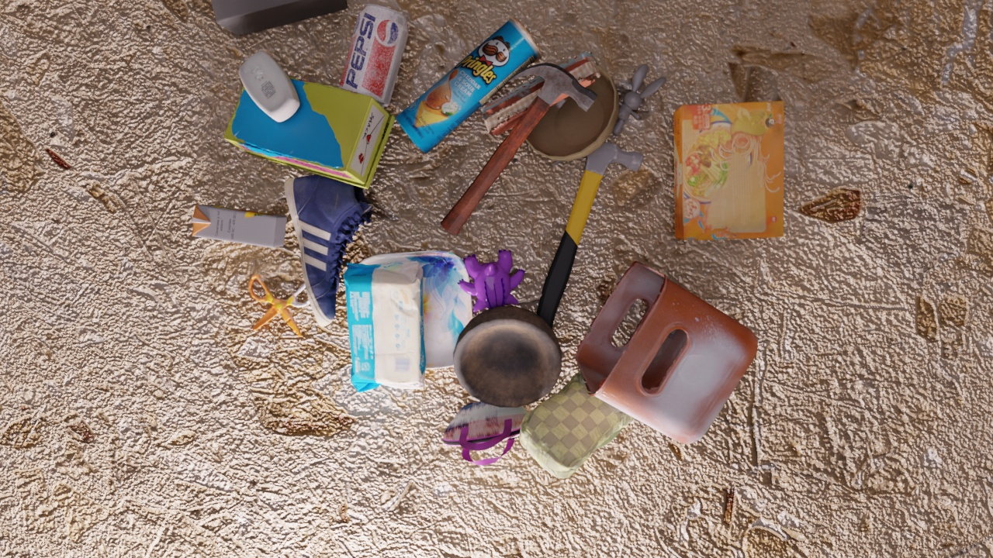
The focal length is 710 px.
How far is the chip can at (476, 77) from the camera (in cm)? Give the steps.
Opposite edges: (408, 136), (529, 33)
Actual span parallel to the image plane ≈ 23.7 cm
Apparent span = √((529 − 408)² + (136 − 33)²) = 159 px
Distance from the camera = focal length × actual span ÷ apparent span = 710 × 23.7 ÷ 159 = 105.8 cm
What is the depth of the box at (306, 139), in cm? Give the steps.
Opposite edges: (238, 102), (383, 148)
Actual span parallel to the image plane ≈ 22.4 cm
Apparent span = √((383 − 238)² + (148 − 102)²) = 152 px
Distance from the camera = focal length × actual span ÷ apparent span = 710 × 22.4 ÷ 152 = 104.6 cm
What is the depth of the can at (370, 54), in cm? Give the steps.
Opposite edges: (388, 7), (363, 94)
Actual span parallel to the image plane ≈ 13.5 cm
Apparent span = √((388 − 363)² + (94 − 7)²) = 91 px
Distance from the camera = focal length × actual span ÷ apparent span = 710 × 13.5 ÷ 91 = 105.3 cm
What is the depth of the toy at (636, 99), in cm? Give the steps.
Opposite edges: (656, 79), (618, 135)
Actual span parallel to the image plane ≈ 10.2 cm
Apparent span = √((656 − 618)² + (135 − 79)²) = 68 px
Distance from the camera = focal length × actual span ÷ apparent span = 710 × 10.2 ÷ 68 = 106.5 cm
